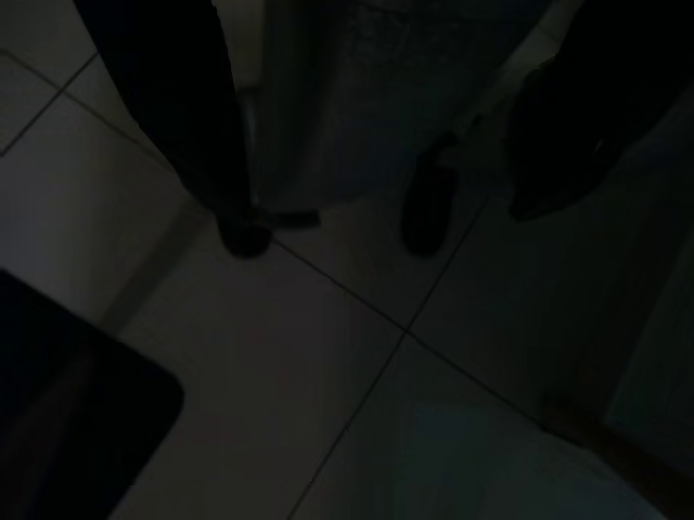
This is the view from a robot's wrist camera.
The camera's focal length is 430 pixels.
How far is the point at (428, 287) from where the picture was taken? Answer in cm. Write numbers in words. sixty-five centimetres
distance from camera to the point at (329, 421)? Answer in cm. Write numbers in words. sixty-three centimetres
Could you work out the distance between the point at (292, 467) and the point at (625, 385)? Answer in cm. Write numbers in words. forty-eight centimetres
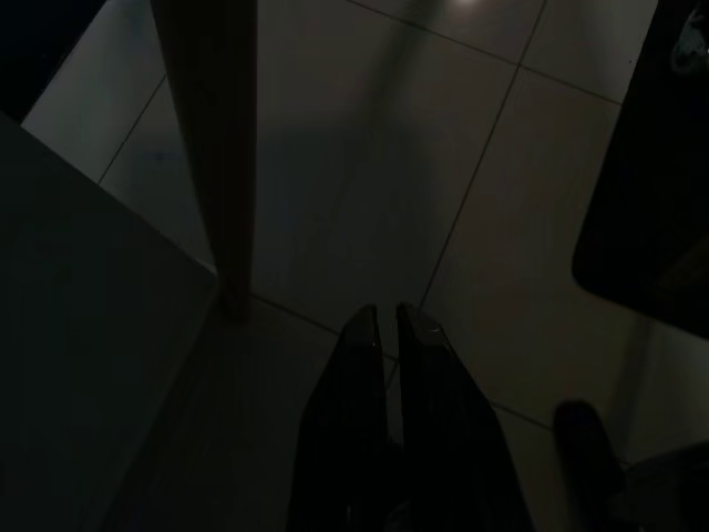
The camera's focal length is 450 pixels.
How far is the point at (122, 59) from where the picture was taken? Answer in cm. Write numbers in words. eighty-one centimetres
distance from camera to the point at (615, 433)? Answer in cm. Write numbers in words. sixty-five centimetres
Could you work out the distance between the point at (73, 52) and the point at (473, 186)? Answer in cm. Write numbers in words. seventy-seven centimetres
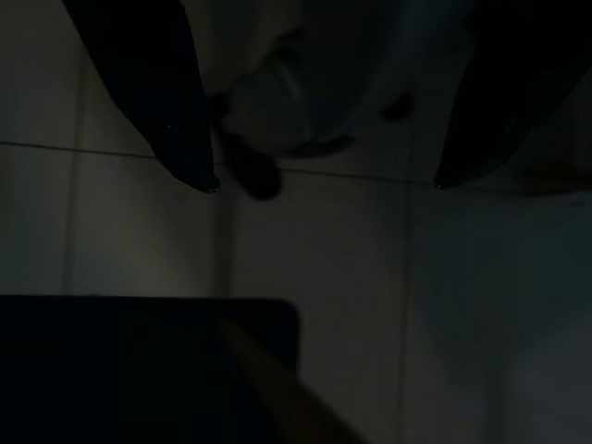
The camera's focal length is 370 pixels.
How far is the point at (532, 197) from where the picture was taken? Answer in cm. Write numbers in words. eighty-one centimetres
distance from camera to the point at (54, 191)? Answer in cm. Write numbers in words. fifty-seven centimetres
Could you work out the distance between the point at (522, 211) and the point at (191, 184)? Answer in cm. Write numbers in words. eighty-eight centimetres
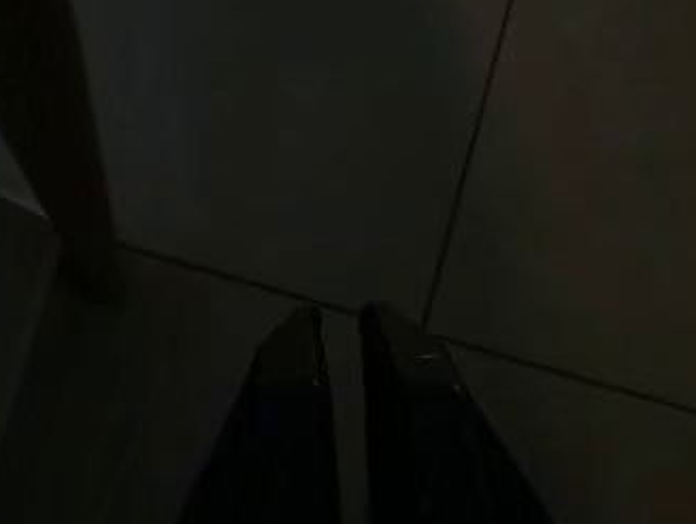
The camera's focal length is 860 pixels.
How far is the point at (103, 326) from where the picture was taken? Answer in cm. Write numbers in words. sixty-seven centimetres
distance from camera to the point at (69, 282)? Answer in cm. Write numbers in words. sixty-seven centimetres
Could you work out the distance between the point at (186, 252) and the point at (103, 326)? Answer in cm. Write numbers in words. nine centimetres
